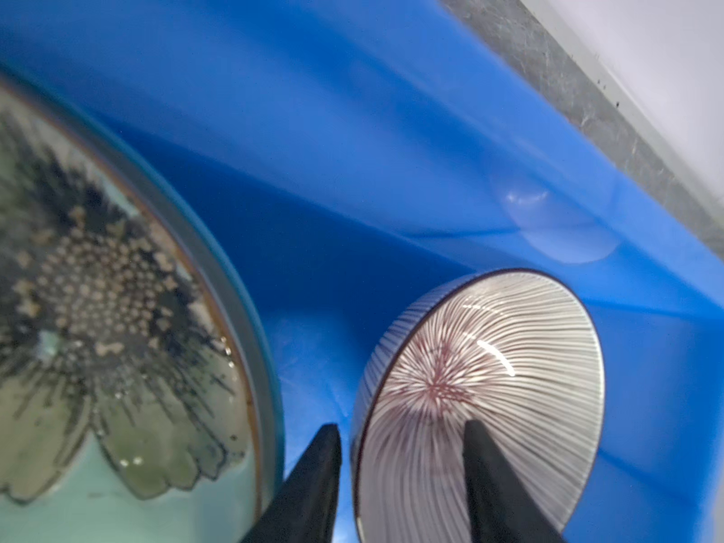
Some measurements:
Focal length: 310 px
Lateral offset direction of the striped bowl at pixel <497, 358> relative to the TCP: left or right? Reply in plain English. To bring the tool in line with the striped bowl at pixel <497, 358>, nudge it right.
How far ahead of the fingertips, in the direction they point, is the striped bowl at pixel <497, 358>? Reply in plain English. Projected onto the approach axis, the distance from the fingertips to the striped bowl at pixel <497, 358> comes to 1.9 in.
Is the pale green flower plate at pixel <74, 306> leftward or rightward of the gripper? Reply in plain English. In the photo, the pale green flower plate at pixel <74, 306> is found to the left of the gripper.
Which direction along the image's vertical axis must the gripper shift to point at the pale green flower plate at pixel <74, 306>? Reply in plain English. In the wrist camera frame, the gripper points at the pale green flower plate at pixel <74, 306> by going up.
